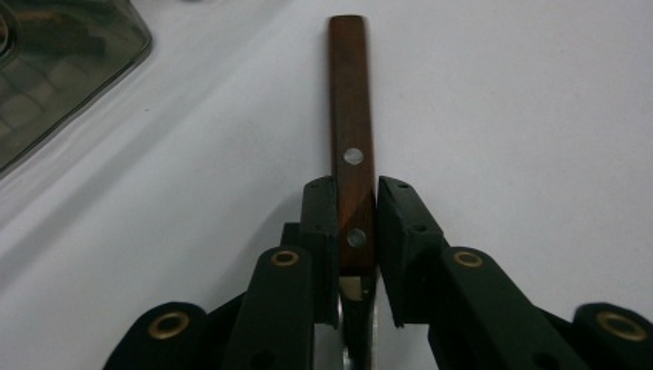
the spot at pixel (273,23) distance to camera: 0.139 metres.
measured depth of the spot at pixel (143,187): 0.116 metres.
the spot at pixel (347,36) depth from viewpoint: 0.110 metres.
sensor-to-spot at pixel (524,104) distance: 0.126 metres.
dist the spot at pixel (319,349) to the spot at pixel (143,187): 0.081 metres.
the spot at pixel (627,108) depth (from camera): 0.124 metres.
